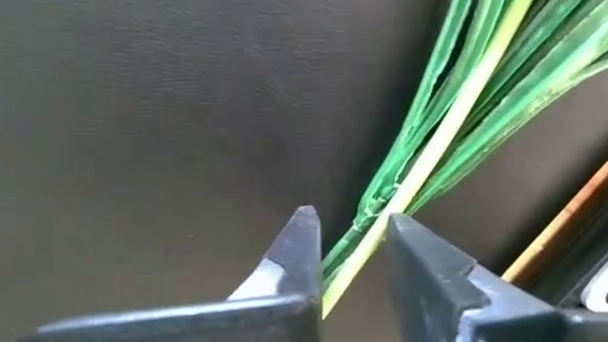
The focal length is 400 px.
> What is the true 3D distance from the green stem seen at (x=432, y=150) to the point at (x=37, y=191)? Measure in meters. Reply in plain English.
Roughly 0.11 m in a straight line.
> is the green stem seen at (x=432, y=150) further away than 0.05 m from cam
yes
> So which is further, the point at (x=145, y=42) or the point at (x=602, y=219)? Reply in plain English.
The point at (x=602, y=219), by depth.
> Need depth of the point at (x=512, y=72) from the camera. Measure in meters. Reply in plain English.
Roughly 0.11 m from the viewpoint.
